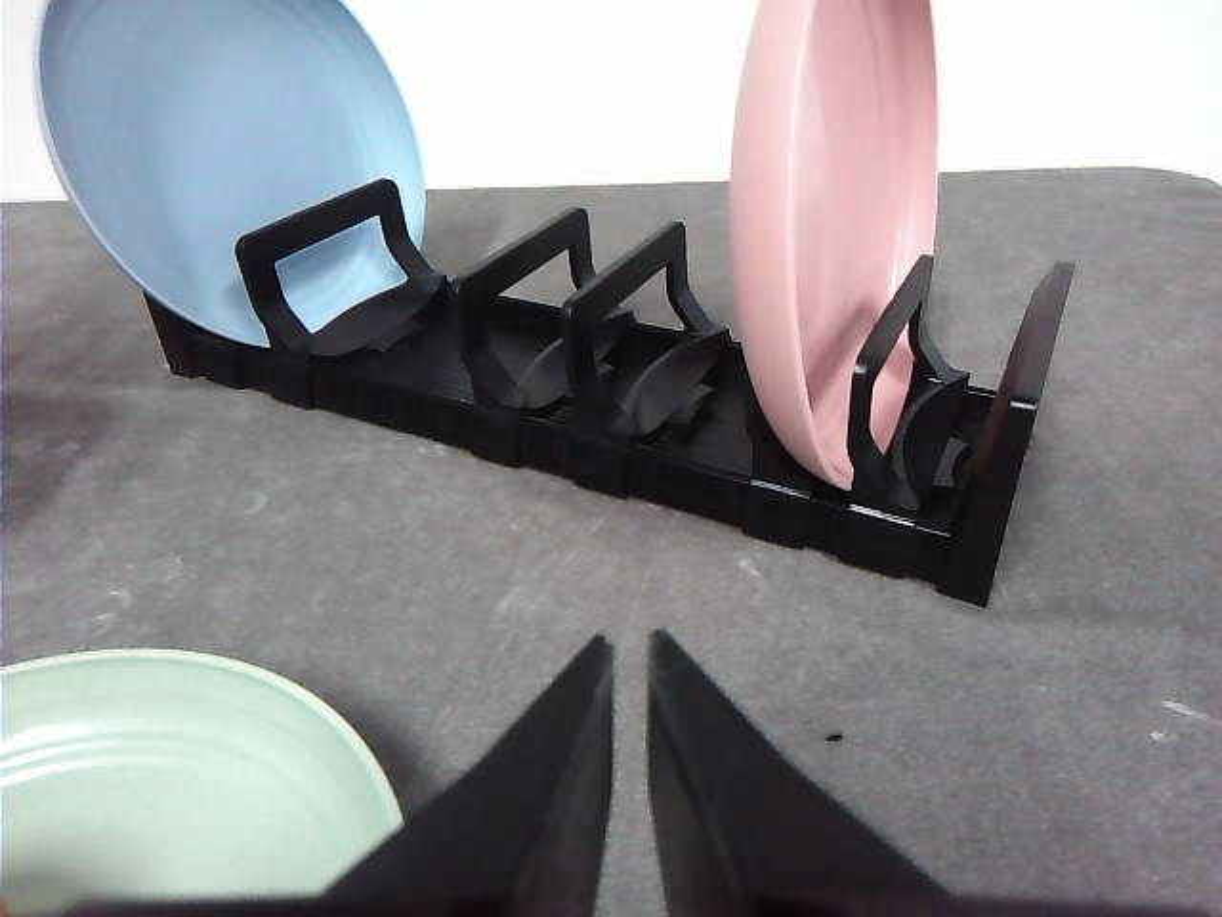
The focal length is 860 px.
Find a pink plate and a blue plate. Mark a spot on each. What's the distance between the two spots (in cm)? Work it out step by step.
Pink plate: pixel (833, 190), depth ≈ 33.9 cm
Blue plate: pixel (201, 119), depth ≈ 41.5 cm
Gap across the image ≈ 29.0 cm
Depth gap = 41.5 - 33.9 = 7.6 cm
Total distance = √(gap across the image² + depth gap²) = √(29.0² + 7.6²) = 30.0 cm
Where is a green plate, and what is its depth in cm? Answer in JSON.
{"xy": [167, 774], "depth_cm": 23.7}
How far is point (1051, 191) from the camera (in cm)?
64.4
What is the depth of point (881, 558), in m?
0.30
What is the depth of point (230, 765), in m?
0.24
